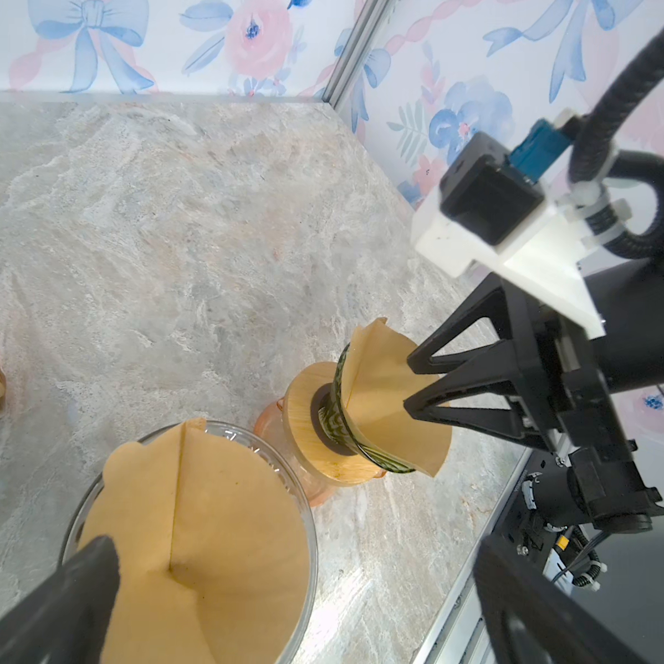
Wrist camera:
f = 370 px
Lateral shift needed to align the end effector with the round wooden disc, in cm? 3.7 cm right
How far is the brown paper coffee filter at (381, 379) displaced sideways from the gripper fingers, in cm? 6.6 cm right
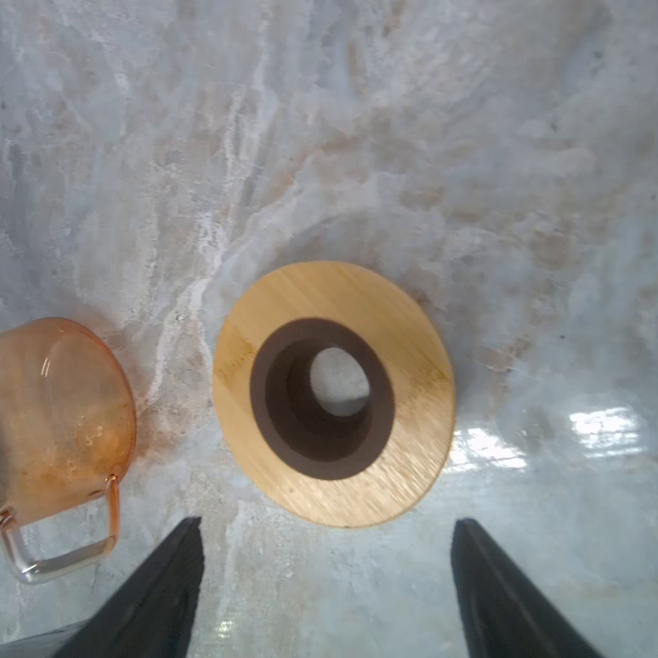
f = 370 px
Lateral shift needed to align the end effector with the round wooden disc at (332, 291), in cm? 0.3 cm right
